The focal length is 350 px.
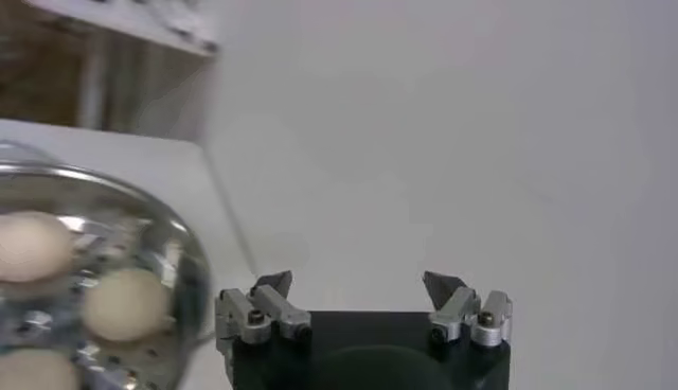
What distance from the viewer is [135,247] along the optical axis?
412mm

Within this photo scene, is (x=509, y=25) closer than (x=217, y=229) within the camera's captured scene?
Yes

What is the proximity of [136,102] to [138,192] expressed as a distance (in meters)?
1.247

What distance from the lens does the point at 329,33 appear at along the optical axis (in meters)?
0.528

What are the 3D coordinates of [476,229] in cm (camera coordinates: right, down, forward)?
(13.1, 3.2, 34.2)

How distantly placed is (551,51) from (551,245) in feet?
0.554

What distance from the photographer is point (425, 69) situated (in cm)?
39.6

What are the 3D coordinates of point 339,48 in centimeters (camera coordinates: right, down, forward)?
(-0.5, -21.8, 50.9)

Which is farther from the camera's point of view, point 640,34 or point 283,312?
point 640,34

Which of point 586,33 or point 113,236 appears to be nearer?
point 586,33

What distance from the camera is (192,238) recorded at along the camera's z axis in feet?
1.268

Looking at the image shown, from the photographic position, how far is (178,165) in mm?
785

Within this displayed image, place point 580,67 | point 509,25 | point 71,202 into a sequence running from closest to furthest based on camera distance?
point 580,67 → point 509,25 → point 71,202

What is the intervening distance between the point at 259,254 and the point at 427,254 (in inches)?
15.15

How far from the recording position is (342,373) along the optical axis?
0.401ft

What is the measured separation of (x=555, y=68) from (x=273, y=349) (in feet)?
1.040

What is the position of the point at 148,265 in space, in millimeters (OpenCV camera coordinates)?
(-223, 79, 395)

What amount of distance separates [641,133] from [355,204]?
30.3cm

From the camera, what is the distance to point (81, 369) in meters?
0.312

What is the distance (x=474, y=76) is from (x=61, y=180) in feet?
1.479

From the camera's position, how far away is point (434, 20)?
390mm

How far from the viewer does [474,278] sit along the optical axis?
341mm

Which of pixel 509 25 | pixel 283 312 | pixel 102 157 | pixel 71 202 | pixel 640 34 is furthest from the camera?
pixel 102 157
